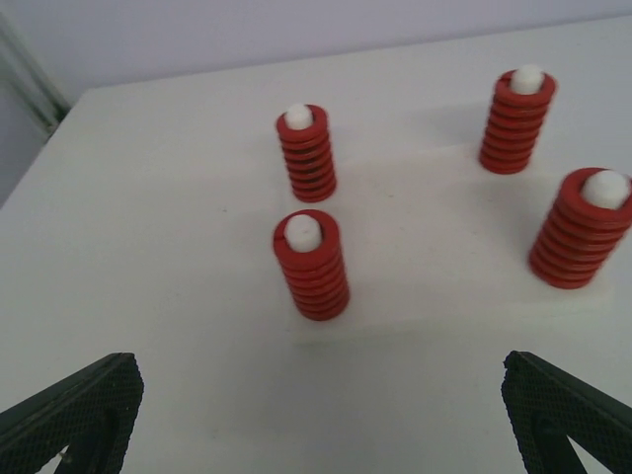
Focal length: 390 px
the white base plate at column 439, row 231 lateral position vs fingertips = Right: 6.9 cm
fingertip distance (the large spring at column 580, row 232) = 12.8 cm
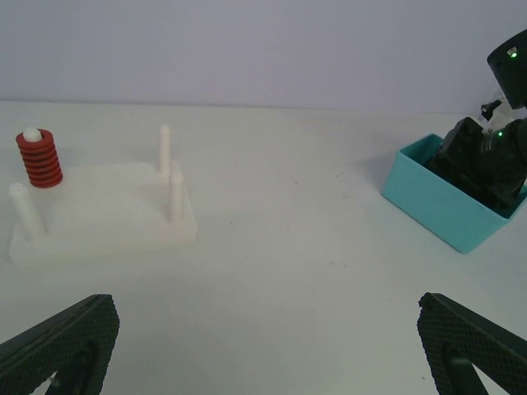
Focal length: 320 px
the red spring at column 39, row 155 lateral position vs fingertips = Left: 21.1 cm
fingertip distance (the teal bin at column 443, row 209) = 36.2 cm
